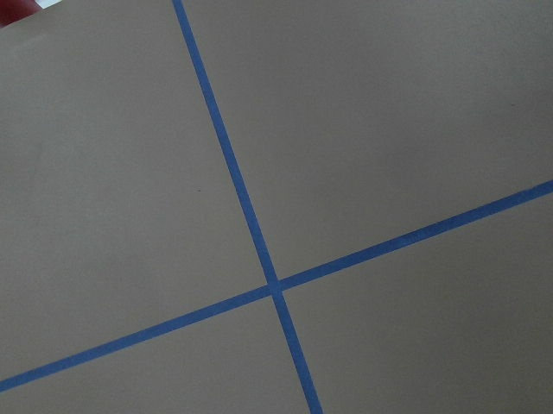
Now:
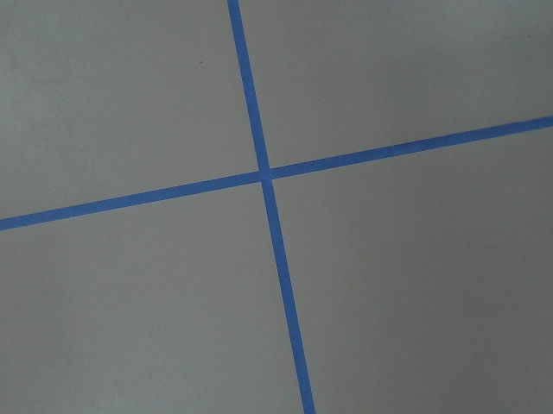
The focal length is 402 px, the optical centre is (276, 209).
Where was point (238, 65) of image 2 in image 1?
[234, 187]
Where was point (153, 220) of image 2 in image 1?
[172, 351]
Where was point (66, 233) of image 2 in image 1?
[91, 376]
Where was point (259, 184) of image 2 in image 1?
[270, 297]
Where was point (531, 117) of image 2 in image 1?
[536, 183]
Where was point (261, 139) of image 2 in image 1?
[265, 252]
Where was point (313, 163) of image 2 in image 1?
[320, 268]
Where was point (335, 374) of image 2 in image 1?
out of view
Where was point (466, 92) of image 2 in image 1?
[460, 171]
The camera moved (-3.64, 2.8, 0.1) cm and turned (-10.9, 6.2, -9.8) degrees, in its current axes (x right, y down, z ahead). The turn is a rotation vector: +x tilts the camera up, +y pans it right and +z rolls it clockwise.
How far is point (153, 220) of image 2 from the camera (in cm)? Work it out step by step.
Match in image 1: (172, 351)
Lens distortion: small
Without the rotation = (172, 351) rotated by (10.9, -6.2, 9.8) degrees = (113, 250)
Disparity in x = 113 - 153 = -40 px
Pixels from centre = 113 - 276 = -163 px
Depth = (focal length · move right - pixels from centre · move ahead) / disparity = (402 · (-3.64) - (-163) · 0.1) / (-40) = (-1463.28 - (-16.3)) / (-40) = -1446.98 / (-40) = 36.2 cm
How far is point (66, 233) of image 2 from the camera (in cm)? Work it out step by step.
Match in image 1: (91, 376)
Lens distortion: small
Without the rotation = (91, 376) rotated by (10.9, -6.2, 9.8) degrees = (27, 262)
Disparity in x = 27 - 66 = -39 px
Pixels from centre = 27 - 276 = -249 px
Depth = (focal length · move right - pixels from centre · move ahead) / disparity = (402 · (-3.64) - (-249) · 0.1) / (-39) = (-1463.28 - (-24.9)) / (-39) = -1438.38 / (-39) = 36.9 cm
